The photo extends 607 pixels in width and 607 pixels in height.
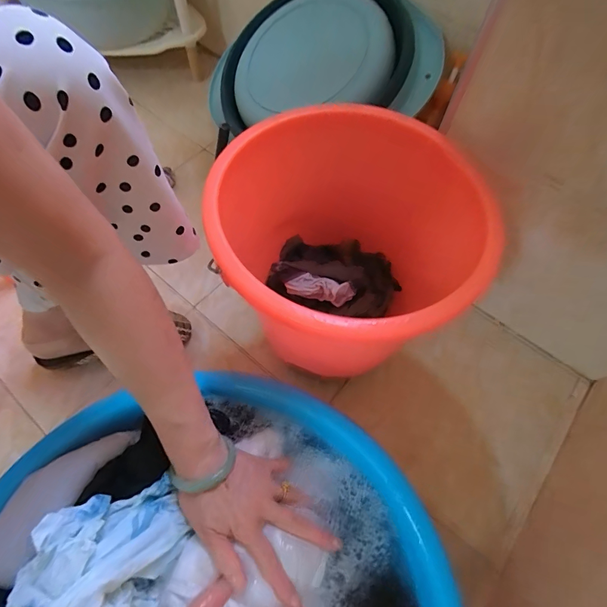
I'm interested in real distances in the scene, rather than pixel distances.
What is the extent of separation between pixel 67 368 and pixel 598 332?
84.3cm

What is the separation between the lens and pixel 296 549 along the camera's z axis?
1.199ft

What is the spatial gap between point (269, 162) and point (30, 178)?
1.278 feet

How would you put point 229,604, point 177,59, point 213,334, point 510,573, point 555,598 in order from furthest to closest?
point 177,59, point 213,334, point 510,573, point 555,598, point 229,604

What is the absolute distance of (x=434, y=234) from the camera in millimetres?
537

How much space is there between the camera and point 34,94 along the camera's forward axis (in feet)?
0.881

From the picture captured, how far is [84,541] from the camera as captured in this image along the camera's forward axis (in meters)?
0.293

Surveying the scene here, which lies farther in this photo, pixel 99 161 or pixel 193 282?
pixel 193 282

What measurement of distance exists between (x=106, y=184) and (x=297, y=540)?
16.18 inches

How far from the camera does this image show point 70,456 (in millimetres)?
381

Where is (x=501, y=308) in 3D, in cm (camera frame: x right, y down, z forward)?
(34.8, 0.9, 63.0)

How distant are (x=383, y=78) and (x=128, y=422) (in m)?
0.690

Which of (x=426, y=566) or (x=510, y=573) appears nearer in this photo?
(x=426, y=566)

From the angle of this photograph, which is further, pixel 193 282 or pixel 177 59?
pixel 177 59

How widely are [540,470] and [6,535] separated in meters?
0.683

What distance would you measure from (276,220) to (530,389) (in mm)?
528

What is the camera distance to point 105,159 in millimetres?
335

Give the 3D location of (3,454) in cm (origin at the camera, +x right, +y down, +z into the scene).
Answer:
(-45.2, 22.7, 54.1)

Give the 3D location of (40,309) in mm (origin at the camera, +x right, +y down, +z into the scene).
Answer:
(-340, 8, 463)

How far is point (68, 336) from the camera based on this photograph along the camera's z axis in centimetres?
50.4

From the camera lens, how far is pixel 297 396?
42.3 centimetres

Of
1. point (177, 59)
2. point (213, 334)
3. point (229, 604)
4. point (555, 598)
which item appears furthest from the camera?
point (177, 59)

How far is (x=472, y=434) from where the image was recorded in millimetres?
569
